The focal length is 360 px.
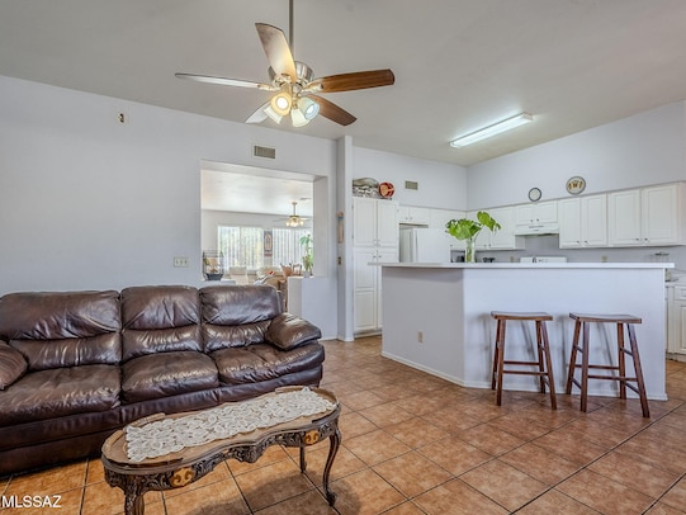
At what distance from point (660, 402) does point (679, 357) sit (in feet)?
6.02

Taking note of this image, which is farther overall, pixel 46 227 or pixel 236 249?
pixel 236 249

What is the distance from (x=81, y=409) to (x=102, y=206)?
8.43 feet

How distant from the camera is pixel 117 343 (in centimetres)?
284

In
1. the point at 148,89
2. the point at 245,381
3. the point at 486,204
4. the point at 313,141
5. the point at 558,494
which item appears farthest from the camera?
the point at 486,204

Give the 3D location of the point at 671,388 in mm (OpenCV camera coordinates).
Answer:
(3033, 1212, 3196)

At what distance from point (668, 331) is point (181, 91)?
620cm

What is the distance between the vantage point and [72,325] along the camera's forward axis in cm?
281

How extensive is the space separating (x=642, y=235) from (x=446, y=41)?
3648 mm

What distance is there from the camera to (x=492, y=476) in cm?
196

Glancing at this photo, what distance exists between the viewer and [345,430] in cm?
254

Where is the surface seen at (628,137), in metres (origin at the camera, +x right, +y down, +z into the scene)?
(3.71, -1.55, 4.50)

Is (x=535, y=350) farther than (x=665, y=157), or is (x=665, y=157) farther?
(x=665, y=157)

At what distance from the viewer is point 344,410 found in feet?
9.54

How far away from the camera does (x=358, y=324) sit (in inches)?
213

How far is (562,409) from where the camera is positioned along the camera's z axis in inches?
110

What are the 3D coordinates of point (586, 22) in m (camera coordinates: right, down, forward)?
(1.87, -1.80, 2.67)

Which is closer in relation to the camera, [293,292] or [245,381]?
[245,381]

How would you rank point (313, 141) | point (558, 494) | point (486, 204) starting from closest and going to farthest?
1. point (558, 494)
2. point (313, 141)
3. point (486, 204)

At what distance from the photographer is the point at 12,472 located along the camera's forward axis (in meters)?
2.06

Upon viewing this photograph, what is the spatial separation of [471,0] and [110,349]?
3.66 metres

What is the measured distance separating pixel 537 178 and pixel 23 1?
6.18 metres

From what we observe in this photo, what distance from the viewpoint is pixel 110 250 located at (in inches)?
158
